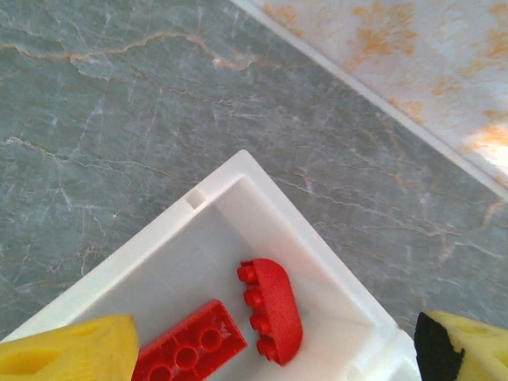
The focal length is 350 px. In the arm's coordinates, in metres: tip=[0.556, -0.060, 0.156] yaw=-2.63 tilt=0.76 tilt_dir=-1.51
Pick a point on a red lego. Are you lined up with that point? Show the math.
Red lego: pixel (184, 356)
Spot straight below the gripper: (193, 303)
Error right in the image ≈ -0.007 m
Error up in the image ≈ -0.027 m
Image right, in the arm's axes = (cos(yaw), sin(yaw)) = (cos(-2.63), sin(-2.63)) = (-0.872, -0.490)
Image up, in the arm's axes = (-sin(yaw), cos(yaw)) = (0.490, -0.872)
Move = error right × image right + error up × image up = -0.007 × (-0.872, -0.490) + (-0.027) × (0.490, -0.872) = (-0.007, 0.027) m
New position = tip + move = (0.556, -0.060) + (-0.007, 0.027) = (0.549, -0.033) m
Length of the move = √((-0.007)² + 0.027²) = 0.028 m
Lined up (within 0.02 m)? 0.028 ≥ 0.02, so no
